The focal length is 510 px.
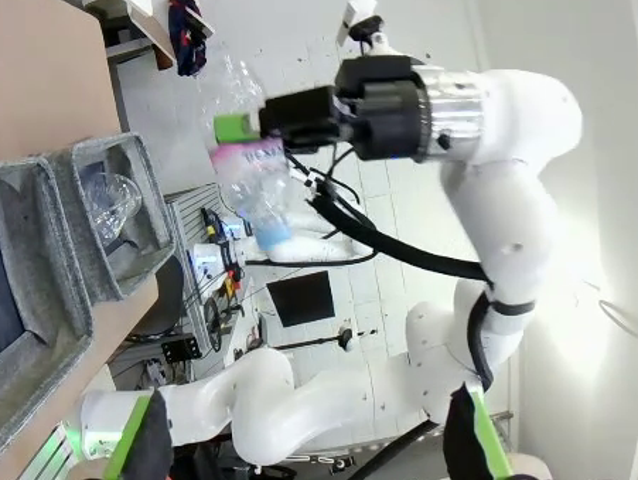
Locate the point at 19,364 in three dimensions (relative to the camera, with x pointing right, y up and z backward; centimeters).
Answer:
(-32.4, -13.3, -48.0)

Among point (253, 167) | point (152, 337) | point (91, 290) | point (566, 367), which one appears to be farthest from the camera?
point (566, 367)

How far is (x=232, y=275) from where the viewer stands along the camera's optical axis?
7.195 ft

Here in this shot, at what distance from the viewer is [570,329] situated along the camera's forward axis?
8.955 feet

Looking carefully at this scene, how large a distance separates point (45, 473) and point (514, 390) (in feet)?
11.727

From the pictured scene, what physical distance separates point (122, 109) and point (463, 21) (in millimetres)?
2500

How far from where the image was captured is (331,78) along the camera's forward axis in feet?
10.826

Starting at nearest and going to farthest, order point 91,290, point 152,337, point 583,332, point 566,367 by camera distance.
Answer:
point 91,290, point 152,337, point 583,332, point 566,367

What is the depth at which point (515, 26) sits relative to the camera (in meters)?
2.692

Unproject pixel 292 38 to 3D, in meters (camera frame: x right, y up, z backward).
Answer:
(-0.161, 1.335, -3.241)

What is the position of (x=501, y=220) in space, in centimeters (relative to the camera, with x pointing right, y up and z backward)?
(16.1, 1.9, -43.5)

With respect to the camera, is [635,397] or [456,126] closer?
[456,126]

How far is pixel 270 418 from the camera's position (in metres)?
0.790

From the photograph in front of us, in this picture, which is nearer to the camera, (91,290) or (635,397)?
(91,290)

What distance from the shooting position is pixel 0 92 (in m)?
0.539

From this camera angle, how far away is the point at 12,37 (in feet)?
1.881

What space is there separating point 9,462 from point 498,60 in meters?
3.297

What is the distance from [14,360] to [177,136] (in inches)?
127.13

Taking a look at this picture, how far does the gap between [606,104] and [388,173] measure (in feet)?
5.382

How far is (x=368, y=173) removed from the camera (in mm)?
3433

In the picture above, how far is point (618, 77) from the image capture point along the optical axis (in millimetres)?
1890

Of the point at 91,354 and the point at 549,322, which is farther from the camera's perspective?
the point at 549,322

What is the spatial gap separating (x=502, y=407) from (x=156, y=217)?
351.2 cm
